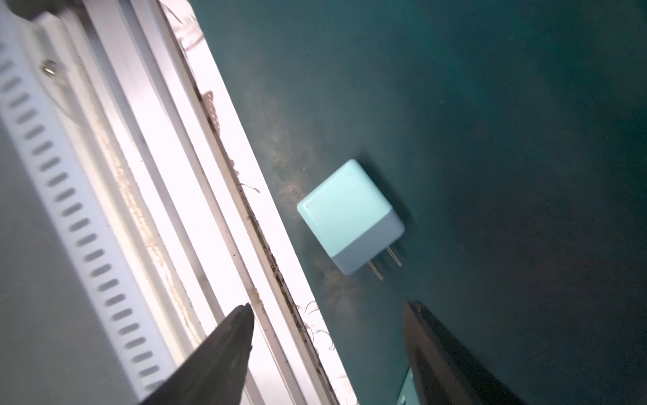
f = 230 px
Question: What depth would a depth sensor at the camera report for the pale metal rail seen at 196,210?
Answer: 6.1 inches

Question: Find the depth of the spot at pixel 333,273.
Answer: 6.0 inches

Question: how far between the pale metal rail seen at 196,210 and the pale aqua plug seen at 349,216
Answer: 4.2 inches

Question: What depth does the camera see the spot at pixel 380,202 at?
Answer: 4.7 inches

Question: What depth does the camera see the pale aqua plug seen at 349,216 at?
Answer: 4.7 inches

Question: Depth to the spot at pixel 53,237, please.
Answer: 6.5 inches

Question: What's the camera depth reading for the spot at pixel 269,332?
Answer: 6.3 inches

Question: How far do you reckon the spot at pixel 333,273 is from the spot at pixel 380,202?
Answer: 2.3 inches

